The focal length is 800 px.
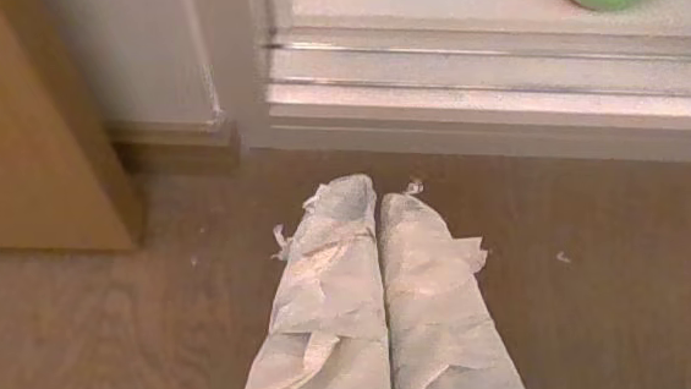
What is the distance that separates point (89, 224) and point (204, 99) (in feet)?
0.523

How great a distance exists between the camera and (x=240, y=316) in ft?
2.506

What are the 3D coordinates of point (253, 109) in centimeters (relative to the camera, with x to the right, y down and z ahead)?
(-9.2, -8.3, 79.2)

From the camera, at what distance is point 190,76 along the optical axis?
2.365 ft

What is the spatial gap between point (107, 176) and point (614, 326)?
48.5 centimetres

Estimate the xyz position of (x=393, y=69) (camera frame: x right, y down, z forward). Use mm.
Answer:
(46, -124, 811)

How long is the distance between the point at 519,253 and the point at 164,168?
37.4 centimetres

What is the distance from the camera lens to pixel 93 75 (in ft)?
2.341

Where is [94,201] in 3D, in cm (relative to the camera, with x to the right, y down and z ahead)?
(-21.6, 0.6, 67.3)

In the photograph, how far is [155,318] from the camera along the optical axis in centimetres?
76.2

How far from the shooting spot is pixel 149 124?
782 millimetres

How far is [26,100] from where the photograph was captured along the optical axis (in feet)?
1.768

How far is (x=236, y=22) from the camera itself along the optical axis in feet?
2.194

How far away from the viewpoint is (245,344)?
0.747m

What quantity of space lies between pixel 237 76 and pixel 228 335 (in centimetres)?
24.5

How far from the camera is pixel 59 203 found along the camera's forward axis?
2.223 feet
